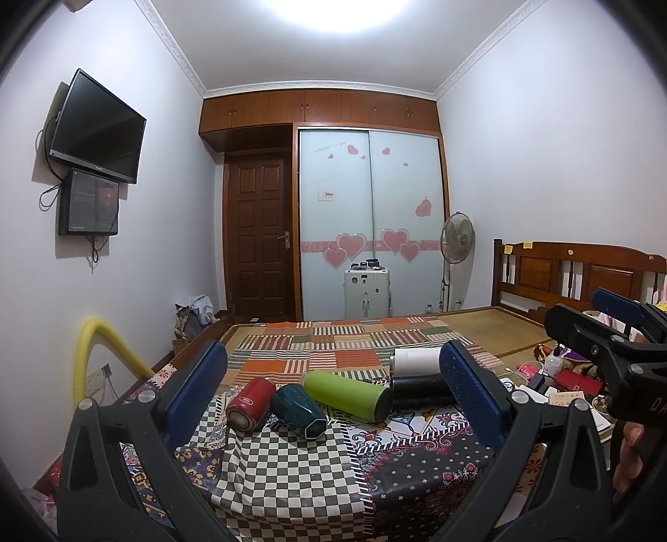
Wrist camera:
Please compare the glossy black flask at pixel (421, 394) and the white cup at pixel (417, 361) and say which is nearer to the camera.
the glossy black flask
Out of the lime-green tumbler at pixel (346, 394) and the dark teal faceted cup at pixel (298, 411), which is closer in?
the dark teal faceted cup
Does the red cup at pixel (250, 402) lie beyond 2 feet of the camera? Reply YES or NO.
NO
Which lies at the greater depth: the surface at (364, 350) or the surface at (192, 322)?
the surface at (192, 322)
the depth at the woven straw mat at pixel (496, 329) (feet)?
3.9 feet
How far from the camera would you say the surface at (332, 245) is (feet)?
7.7 feet
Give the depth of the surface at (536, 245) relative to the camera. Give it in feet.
4.0 feet
